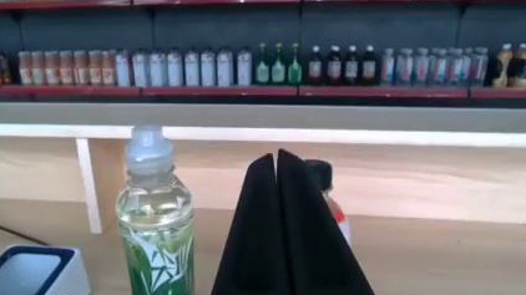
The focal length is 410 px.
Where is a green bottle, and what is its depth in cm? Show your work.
Pixel: (156, 252)
Opposite edges: (124, 248), (193, 243)
Size in the image = √((193 − 124)² + (248 − 243)²) = 69 px
Actual size ≈ 5.2 cm
Distance = focal length × actual size / size in the image = 410 × 5.2 / 69 = 30.9 cm
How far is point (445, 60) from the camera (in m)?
1.872
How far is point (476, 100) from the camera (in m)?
1.993
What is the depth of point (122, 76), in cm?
211.3
